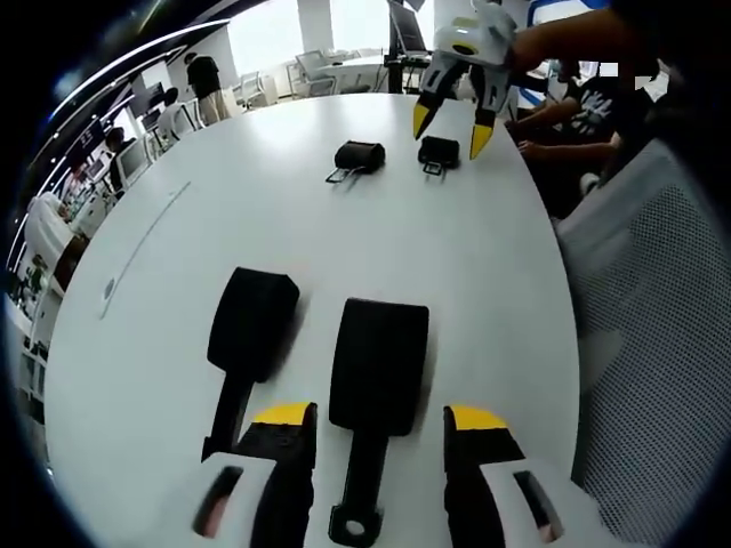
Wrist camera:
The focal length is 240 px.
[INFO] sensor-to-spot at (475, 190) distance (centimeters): 23.4
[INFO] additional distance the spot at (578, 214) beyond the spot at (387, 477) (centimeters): 7.3
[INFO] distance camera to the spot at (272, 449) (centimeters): 6.2
